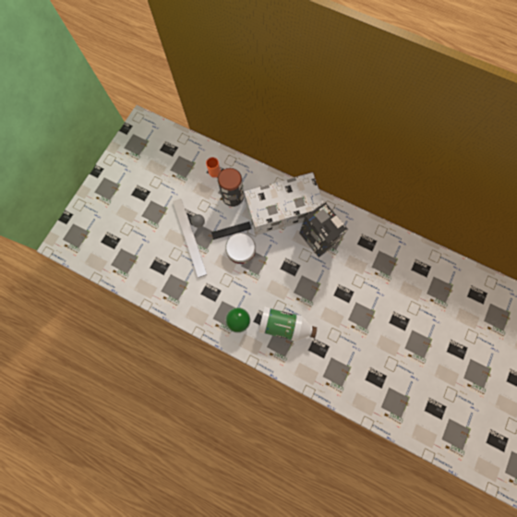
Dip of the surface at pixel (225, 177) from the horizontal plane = 0°
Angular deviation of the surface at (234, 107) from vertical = 0°
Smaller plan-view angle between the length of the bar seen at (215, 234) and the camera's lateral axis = 17°
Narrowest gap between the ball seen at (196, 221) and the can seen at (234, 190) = 75 mm
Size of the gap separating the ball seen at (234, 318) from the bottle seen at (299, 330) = 27 mm
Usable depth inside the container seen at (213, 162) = 55 mm
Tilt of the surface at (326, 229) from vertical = 90°
